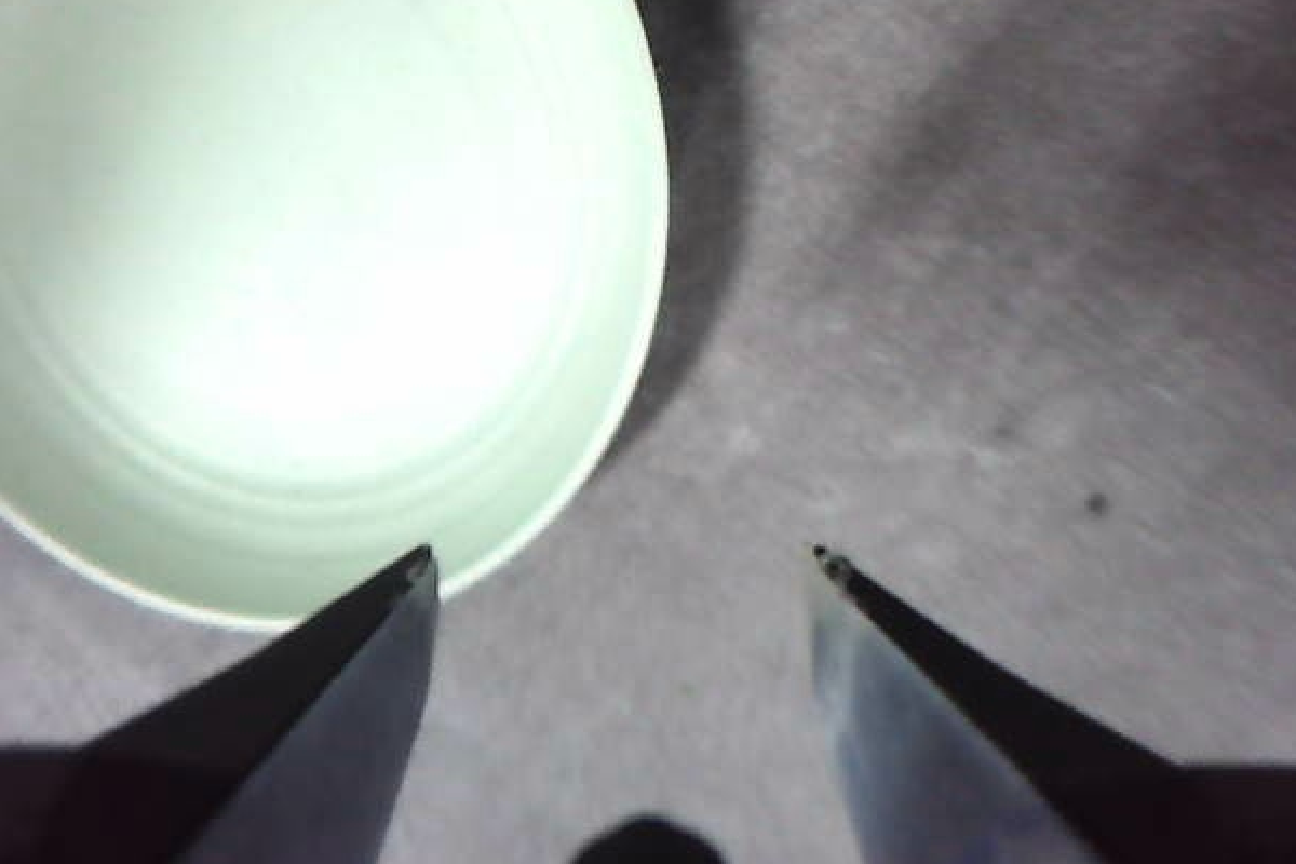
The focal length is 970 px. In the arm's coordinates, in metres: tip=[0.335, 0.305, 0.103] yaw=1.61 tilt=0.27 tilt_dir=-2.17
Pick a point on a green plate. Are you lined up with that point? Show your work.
Green plate: pixel (299, 160)
Where the gripper would land: (722, 413)
Error right in the picture ≈ -0.101 m
Error up in the picture ≈ 0.055 m
Picture right, in the arm's axes = (cos(yaw), sin(yaw)) = (cos(1.61), sin(1.61)) = (-0.039, 0.999)
Picture up, in the arm's axes = (-sin(yaw), cos(yaw)) = (-0.999, -0.039)
Move = error right * picture right + error up * picture up = -0.101 * (-0.039, 0.999) + 0.055 * (-0.999, -0.039) = (-0.051, -0.103) m
Target = tip + move = (0.335, 0.305) + (-0.051, -0.103) = (0.284, 0.202) m
Length of the move = sqrt((-0.051)^2 + (-0.103)^2) = 0.115 m
Lined up (within 0.02 m)? 0.115 >= 0.02, so no
